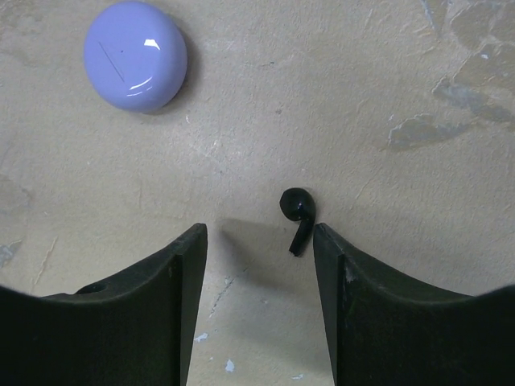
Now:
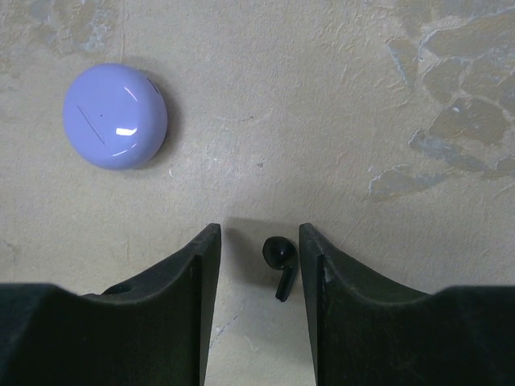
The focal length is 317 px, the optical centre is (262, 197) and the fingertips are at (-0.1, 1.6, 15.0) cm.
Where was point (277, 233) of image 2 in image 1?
[294, 184]
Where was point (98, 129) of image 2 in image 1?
[118, 65]
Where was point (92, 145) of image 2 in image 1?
[110, 84]
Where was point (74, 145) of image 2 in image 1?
[93, 83]
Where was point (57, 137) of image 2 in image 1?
[76, 82]
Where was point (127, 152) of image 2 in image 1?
[143, 93]
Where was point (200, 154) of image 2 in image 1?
[218, 100]
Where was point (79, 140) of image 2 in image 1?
[98, 78]
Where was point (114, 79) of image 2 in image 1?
[137, 15]
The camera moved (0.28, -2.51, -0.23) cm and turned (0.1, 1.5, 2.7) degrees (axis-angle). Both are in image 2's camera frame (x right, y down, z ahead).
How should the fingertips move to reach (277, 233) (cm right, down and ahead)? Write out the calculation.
Same point in image 1: (294, 184)
Lens distortion: small
With the camera's turn undone = (294, 184) rotated by (-0.1, -1.5, -2.7) degrees = (285, 183)
Disparity in y = 183 - 233 = -50 px
Pixels from centre = 183 - 197 = -14 px
Depth = (focal length * move down - pixels from centre * move ahead) / disparity = (317 * (-2.51) - (-14) * (-0.23)) / (-50) = (-795.67 - 3.22) / (-50) = -798.89 / (-50) = 16.0 cm
Right of the camera = (x - centre x) * depth / focal length = (277 - 262) * 16.0 / 317 = 0.8 cm
Down from the camera = (y - centre y) * depth / focal length = (233 - 197) * 16.0 / 317 = 1.8 cm
Offset = (right, down, depth) - fingertips = (0.8, 1.8, 16.0) - (-0.1, 1.6, 15.0) = (0.9, 0.2, 1.0) cm
Between the fingers? yes
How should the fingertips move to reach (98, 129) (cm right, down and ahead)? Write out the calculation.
Same point in image 1: (118, 65)
Lens distortion: small
With the camera's turn undone = (118, 65) rotated by (-0.1, -1.5, -2.7) degrees = (102, 71)
Disparity in y = 71 - 129 = -58 px
Pixels from centre = 71 - 197 = -126 px
Depth = (focal length * move down - pixels from centre * move ahead) / disparity = (317 * (-2.51) - (-126) * (-0.23)) / (-58) = (-795.67 - 28.98) / (-58) = -824.65 / (-58) = 14.2 cm
Right of the camera = (x - centre x) * depth / focal length = (98 - 262) * 14.2 / 317 = -7.3 cm
Down from the camera = (y - centre y) * depth / focal length = (129 - 197) * 14.2 / 317 = -3.0 cm
Offset = (right, down, depth) - fingertips = (-7.3, -3.0, 14.2) - (-0.1, 1.6, 15.0) = (-7.2, -4.6, -0.8) cm
Between the fingers? no
